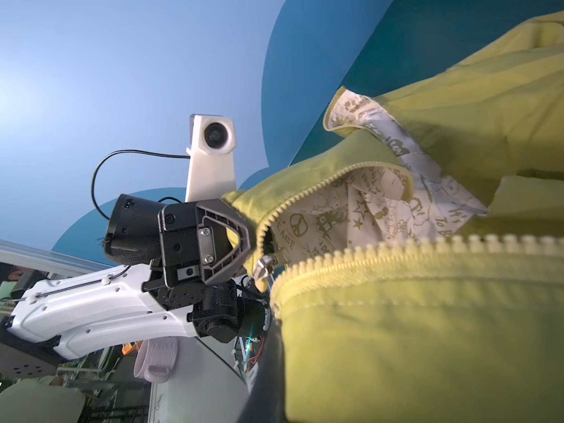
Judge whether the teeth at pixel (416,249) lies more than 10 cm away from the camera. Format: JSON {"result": false}
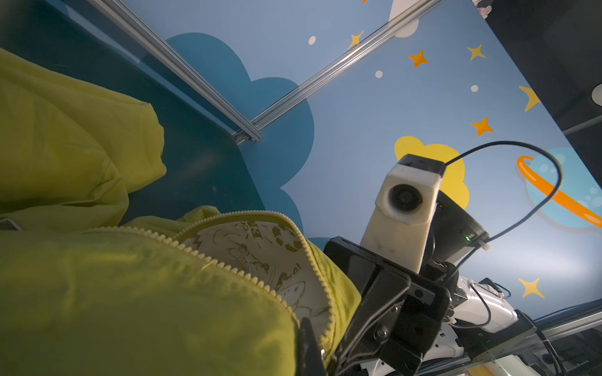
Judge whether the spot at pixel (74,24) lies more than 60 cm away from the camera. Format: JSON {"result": false}
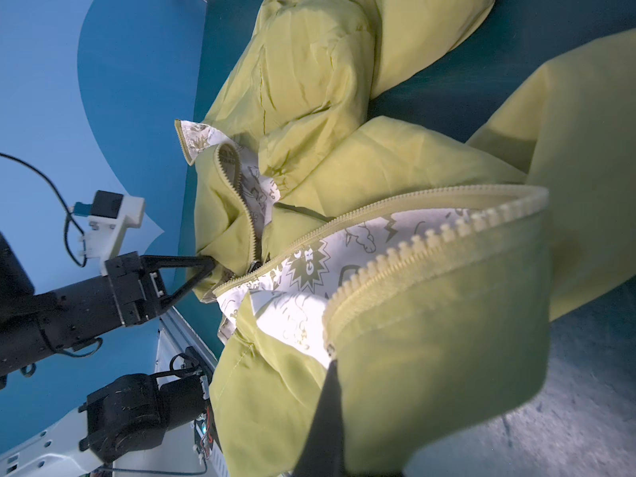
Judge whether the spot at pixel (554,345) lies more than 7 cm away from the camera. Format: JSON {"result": true}
